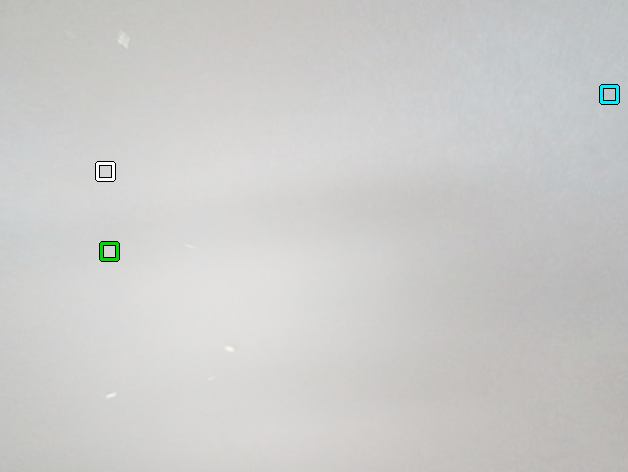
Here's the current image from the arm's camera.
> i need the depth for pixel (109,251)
The camera is 15.8 inches from pixel (109,251).
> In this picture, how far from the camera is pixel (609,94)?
Estimated at 13.6 inches.
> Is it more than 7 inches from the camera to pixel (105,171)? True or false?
True
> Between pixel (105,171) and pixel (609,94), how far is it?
I get 10.8 inches.
